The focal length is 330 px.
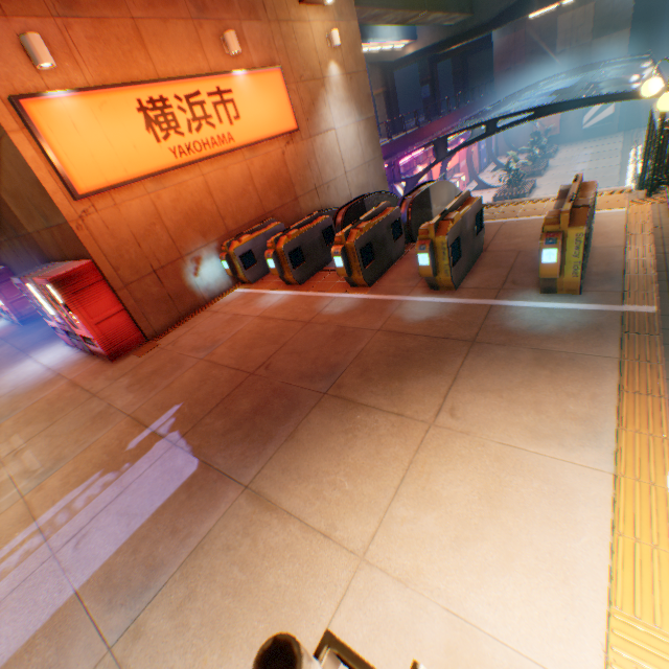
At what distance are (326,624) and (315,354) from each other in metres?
3.45

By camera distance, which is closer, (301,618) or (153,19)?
(301,618)

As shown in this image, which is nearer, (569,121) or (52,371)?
(52,371)

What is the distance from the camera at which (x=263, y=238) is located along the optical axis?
918cm

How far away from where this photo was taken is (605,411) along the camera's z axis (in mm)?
3154

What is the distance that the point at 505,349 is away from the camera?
4227mm

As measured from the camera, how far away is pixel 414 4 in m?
22.1

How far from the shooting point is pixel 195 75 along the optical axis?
26.0ft

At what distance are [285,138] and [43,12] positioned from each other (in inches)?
226

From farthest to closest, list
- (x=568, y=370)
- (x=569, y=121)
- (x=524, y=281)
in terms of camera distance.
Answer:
1. (x=569, y=121)
2. (x=524, y=281)
3. (x=568, y=370)

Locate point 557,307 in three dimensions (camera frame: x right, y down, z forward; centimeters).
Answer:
(309, -37, 463)

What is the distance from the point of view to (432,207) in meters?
8.74

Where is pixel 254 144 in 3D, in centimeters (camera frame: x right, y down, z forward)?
(-219, -520, 917)

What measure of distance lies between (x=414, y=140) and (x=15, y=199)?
25506 mm

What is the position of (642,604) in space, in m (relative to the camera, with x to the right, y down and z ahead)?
(1.87, 1.64, 2.03)

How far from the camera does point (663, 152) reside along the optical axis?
21.4ft

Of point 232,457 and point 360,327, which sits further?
point 360,327

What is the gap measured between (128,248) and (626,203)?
10.4 m

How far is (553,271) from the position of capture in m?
4.47

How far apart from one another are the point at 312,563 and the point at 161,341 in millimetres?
6347

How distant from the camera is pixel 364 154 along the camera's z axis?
13.6m

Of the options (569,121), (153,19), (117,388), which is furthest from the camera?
(569,121)

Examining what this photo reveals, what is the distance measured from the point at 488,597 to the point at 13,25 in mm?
9873
